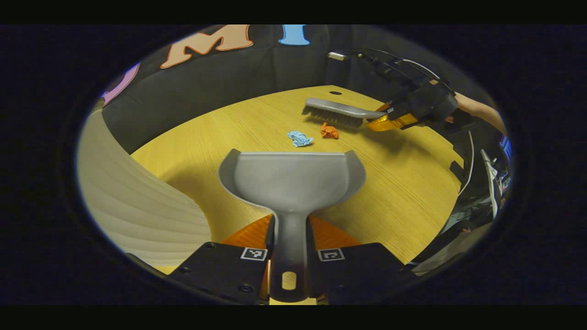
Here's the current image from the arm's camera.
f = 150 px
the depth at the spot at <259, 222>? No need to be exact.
12 cm.
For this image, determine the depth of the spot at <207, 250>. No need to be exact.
6 cm.
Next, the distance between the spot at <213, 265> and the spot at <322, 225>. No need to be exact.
9 cm.
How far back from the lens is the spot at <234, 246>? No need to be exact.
7 cm.
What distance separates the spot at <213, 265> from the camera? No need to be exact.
5 cm.
